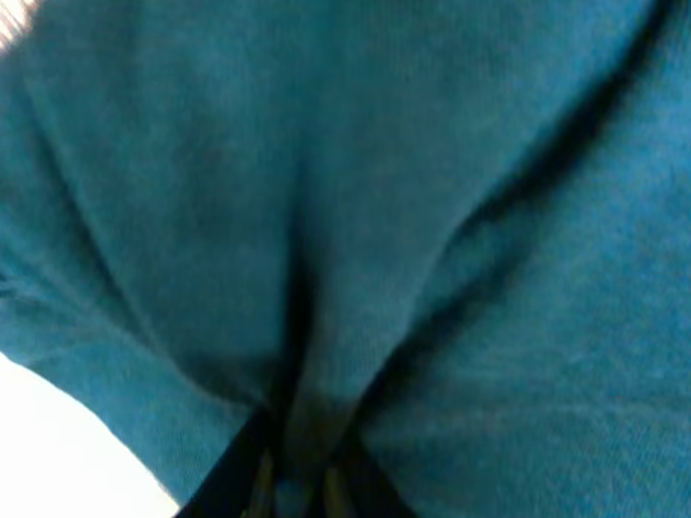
Q1. From the camera's point of view, which is nearer: point [619, 506] or point [130, 111]?
A1. point [130, 111]

Q2. Depth reading at point [21, 160]? Give it in mm. No need to be exact. Just the number.
A2. 82

Q3. Between point [21, 160] and point [245, 94], how far is it? Give it in mm. No need to be exact. Just the number.
A3. 42

Q4. What's the distance from my viewpoint to point [24, 156]? Give it in mm. No need to be exact. Just the number.
A4. 82

Q5. how far away is point [245, 94] from the camera in this shot
Give it in mm. No need to be exact. Just the number.
A5. 79

Q6. Checking: how far is point [103, 334] from my camera right now? Give it in mm. No need to be exact. Just the number.
A6. 94

